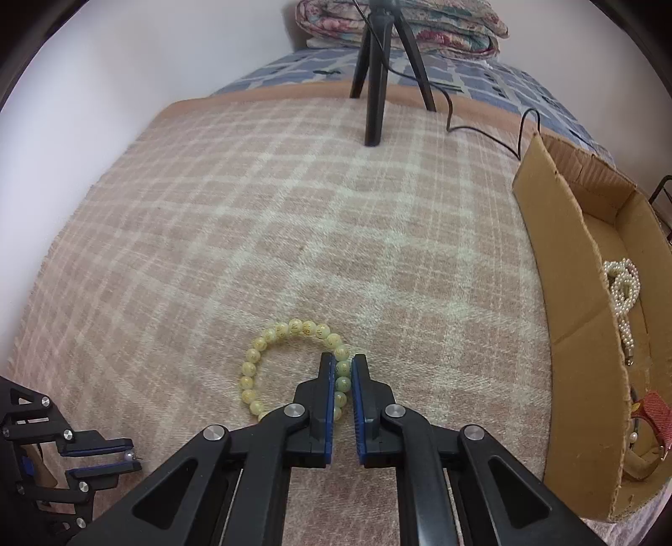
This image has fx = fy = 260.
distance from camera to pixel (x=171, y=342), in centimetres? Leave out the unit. 14.1
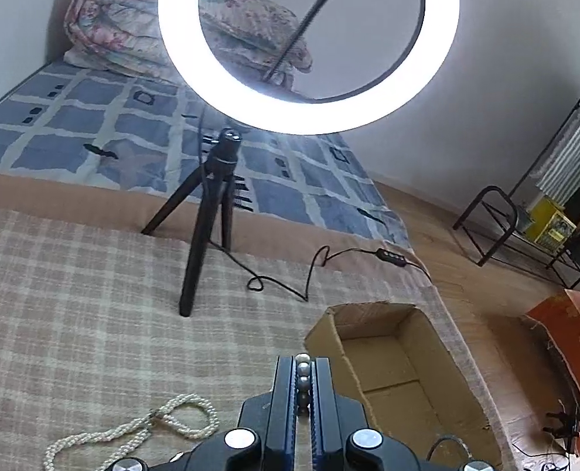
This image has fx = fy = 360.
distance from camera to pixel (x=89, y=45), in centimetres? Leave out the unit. 79.0
